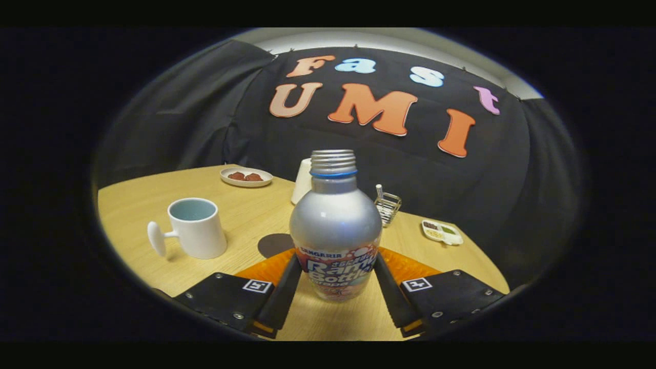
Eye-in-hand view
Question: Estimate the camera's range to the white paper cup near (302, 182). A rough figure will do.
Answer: 49 centimeters

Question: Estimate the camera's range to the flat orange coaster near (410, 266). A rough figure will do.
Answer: 10 centimeters

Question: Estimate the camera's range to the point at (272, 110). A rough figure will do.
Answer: 81 centimeters

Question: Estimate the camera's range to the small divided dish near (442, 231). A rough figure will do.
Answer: 53 centimeters

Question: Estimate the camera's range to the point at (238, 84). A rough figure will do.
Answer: 69 centimeters

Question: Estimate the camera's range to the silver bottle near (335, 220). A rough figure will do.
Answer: 10 centimeters

